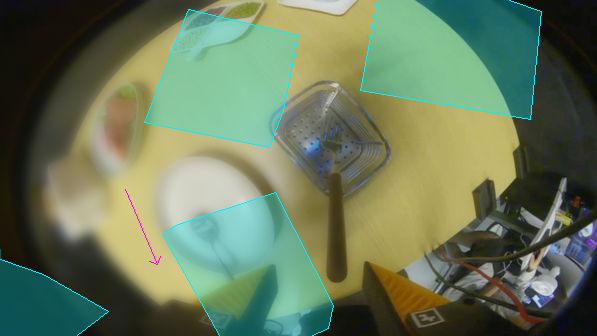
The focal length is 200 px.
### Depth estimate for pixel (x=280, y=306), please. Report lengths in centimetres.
about 29.6 cm

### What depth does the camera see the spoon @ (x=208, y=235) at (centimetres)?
about 27.4 cm

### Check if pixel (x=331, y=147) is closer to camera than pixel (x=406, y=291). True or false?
false

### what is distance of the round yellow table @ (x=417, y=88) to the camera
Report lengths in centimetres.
about 24.9 cm

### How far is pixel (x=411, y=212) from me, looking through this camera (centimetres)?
about 26.7 cm

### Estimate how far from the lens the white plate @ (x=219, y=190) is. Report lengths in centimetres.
about 27.2 cm

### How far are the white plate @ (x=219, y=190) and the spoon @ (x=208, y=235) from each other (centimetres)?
about 8.7 cm

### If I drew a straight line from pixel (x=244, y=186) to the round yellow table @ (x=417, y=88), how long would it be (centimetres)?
about 31.4 cm

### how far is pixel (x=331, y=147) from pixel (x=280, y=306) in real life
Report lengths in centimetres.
about 35.2 cm

